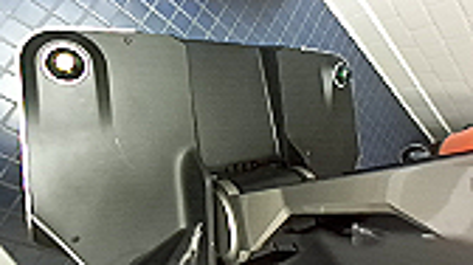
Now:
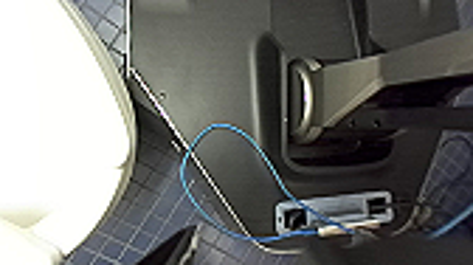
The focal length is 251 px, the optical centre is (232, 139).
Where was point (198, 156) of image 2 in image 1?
out of view
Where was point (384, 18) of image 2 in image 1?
[297, 116]
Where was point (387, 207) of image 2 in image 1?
out of view
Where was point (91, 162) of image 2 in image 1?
out of view
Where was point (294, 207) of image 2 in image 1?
out of view
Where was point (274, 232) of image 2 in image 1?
out of view
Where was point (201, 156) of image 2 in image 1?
out of view
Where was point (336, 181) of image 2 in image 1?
out of view
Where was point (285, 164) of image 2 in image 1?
out of view
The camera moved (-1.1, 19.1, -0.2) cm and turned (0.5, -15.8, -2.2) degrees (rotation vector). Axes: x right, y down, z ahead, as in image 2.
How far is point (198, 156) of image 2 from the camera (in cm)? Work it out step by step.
Match in image 1: out of view, so can't triangulate
Depth ≈ 37.3 cm
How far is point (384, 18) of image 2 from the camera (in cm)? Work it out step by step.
Match in image 1: (297, 116)
Lens distortion: small
Corrected for the turn = (297, 116) rotated by (-0.5, 15.8, 2.2) degrees = (380, 120)
Disparity in y = 120 - 18 = 102 px
Pixels from centre = 120 - 139 = -19 px
Depth = (focal length × move down - pixels from centre × move ahead) / disparity = (251 × 19.1 - (-19) × (-0.2)) / 102 = (4794.1 - 3.8) / 102 = 4790.3 / 102 = 47.0 cm
